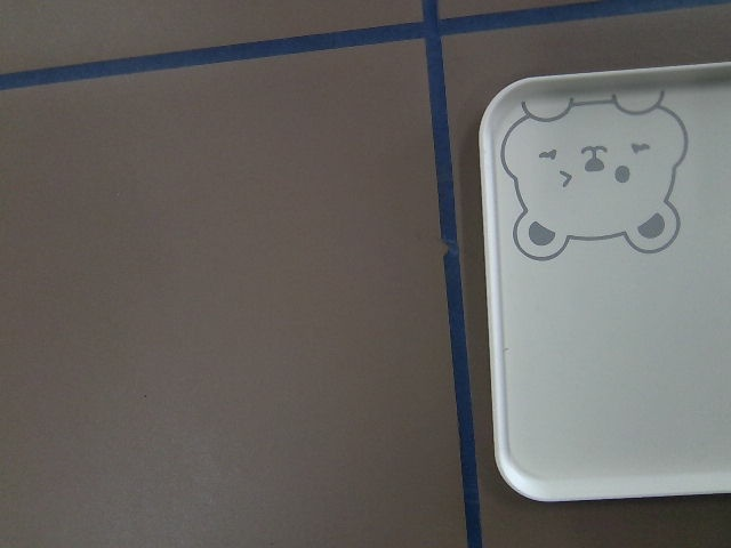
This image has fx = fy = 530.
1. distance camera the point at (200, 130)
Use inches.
Approx. 13.6 in
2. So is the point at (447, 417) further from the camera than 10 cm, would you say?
Yes
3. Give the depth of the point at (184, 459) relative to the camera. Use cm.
Approx. 36.8 cm
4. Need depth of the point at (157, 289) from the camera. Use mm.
Approx. 357 mm
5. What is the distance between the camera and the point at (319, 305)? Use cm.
Approx. 35.2 cm
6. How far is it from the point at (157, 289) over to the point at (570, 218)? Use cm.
Approx. 27.4 cm
